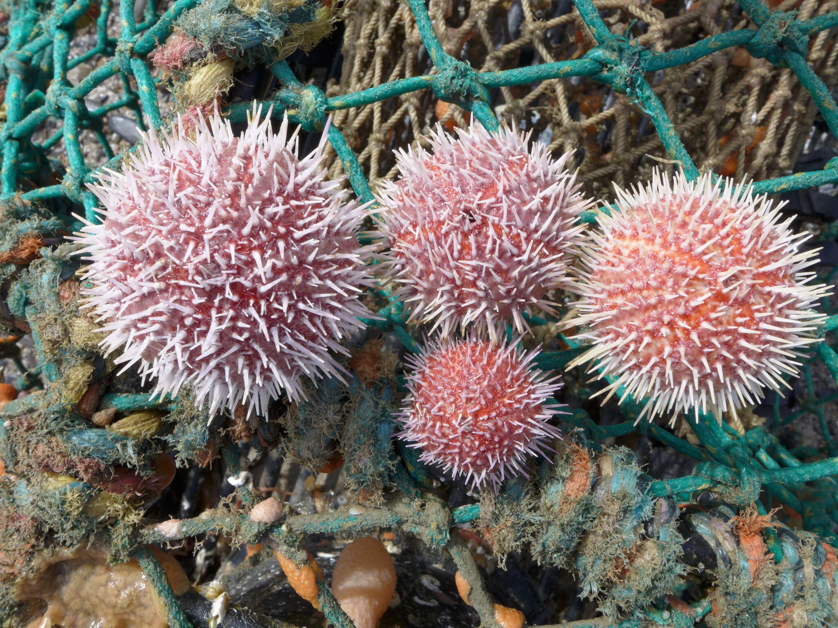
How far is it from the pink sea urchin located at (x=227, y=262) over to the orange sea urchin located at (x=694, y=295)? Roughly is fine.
About 14 cm apart.
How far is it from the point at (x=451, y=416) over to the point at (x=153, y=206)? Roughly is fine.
About 11 cm apart.
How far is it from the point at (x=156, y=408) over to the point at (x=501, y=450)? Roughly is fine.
About 14 cm apart.
